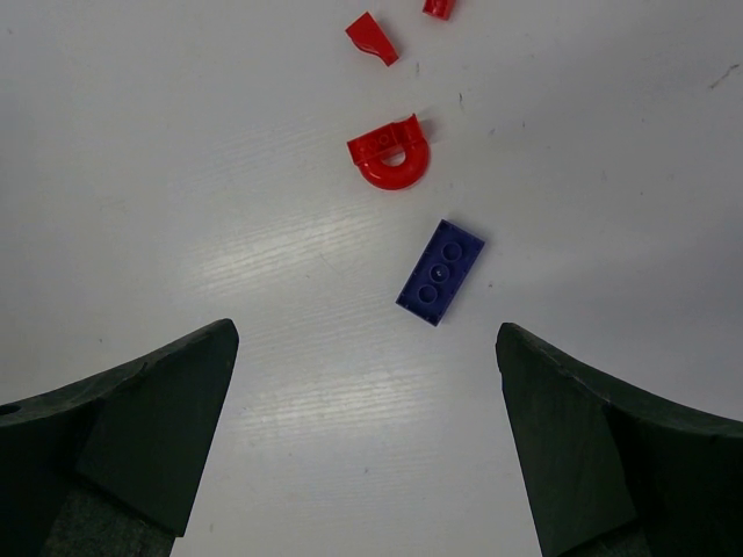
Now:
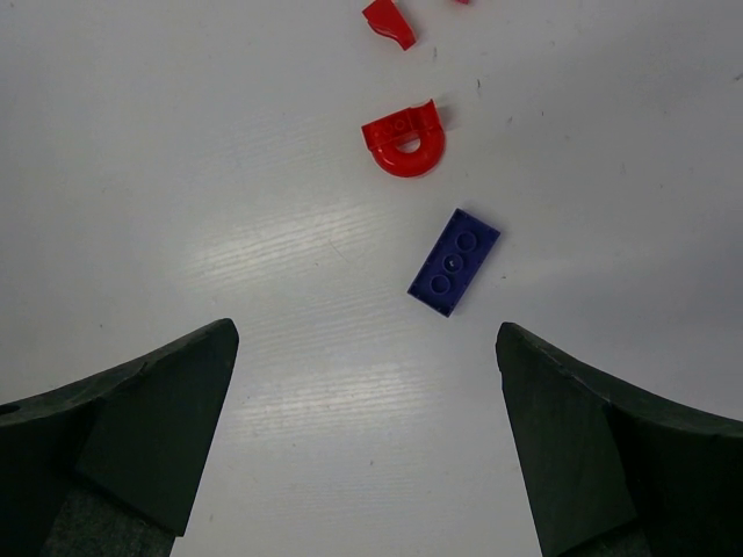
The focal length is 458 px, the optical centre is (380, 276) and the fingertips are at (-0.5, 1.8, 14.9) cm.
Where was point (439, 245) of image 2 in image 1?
[426, 256]
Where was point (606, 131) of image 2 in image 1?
[587, 140]
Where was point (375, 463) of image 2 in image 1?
[370, 471]
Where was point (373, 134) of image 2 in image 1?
[358, 149]
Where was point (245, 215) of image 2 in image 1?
[238, 229]
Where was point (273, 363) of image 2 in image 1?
[268, 374]
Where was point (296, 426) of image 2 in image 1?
[292, 435]
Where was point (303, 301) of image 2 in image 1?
[296, 312]
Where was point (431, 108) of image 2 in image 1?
[414, 122]
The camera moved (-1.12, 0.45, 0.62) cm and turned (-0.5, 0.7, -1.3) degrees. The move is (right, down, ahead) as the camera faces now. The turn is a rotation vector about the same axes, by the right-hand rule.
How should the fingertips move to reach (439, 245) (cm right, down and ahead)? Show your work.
Match in image 1: (426, 256)
Lens distortion: small
Corrected for the turn = (426, 256) rotated by (0.5, -0.7, 1.3) degrees = (421, 253)
Shift in x = 421 - 439 = -18 px
Pixels from centre = 421 - 380 = 41 px
Depth = (focal length * move right - pixels from centre * move ahead) / shift = (458 * (-1.12) - 41 * 0.62) / (-18) = (-512.96 - 25.42) / (-18) = -538.38 / (-18) = 29.9 cm
Right of the camera = (x - centre x) * depth / focal length = (439 - 380) * 29.9 / 458 = 3.9 cm
Down from the camera = (y - centre y) * depth / focal length = (245 - 276) * 29.9 / 458 = -2.0 cm
From the fingertips = (right, down, depth) - fingertips = (3.9, -2.0, 29.9) - (-0.5, 1.8, 14.9) = (4.4, -3.8, 15.0) cm
Between the fingers? no
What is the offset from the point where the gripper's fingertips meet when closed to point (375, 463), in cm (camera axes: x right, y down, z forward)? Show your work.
Match in image 1: (370, 471)
Lens distortion: small
Corrected for the turn = (370, 471) rotated by (0.5, -0.7, 1.3) degrees = (360, 466)
Shift in x = 360 - 375 = -15 px
Pixels from centre = 360 - 380 = -20 px
Depth = (focal length * move right - pixels from centre * move ahead) / shift = (458 * (-1.12) - (-20) * 0.62) / (-15) = (-512.96 - (-12.4)) / (-15) = -500.56 / (-15) = 33.4 cm
Right of the camera: about -0.4 cm
Down from the camera: about 13.8 cm
From the fingertips = (right, down, depth) - fingertips = (-0.4, 13.8, 33.4) - (-0.5, 1.8, 14.9) = (0.1, 12.0, 18.5) cm
Between the fingers? no
